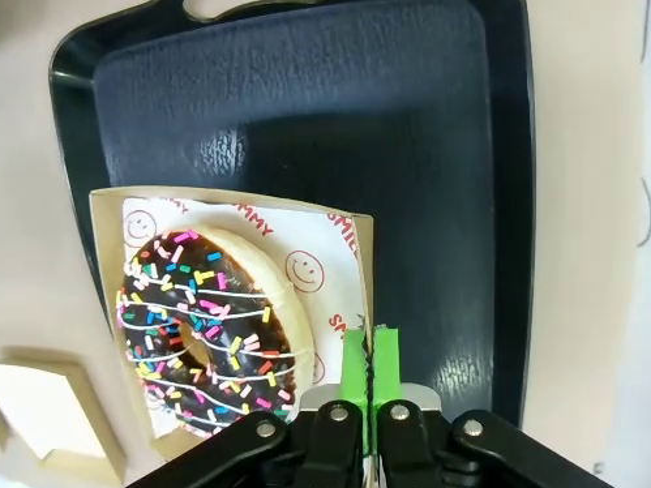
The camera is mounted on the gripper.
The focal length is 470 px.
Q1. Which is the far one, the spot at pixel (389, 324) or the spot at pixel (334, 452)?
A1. I'd go with the spot at pixel (389, 324).

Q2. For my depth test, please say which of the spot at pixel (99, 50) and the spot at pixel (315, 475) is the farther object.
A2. It's the spot at pixel (99, 50).

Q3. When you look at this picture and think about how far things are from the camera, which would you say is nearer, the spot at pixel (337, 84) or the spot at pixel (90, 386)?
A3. Going with the spot at pixel (337, 84).

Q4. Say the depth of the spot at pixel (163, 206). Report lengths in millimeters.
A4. Its depth is about 169 millimeters.

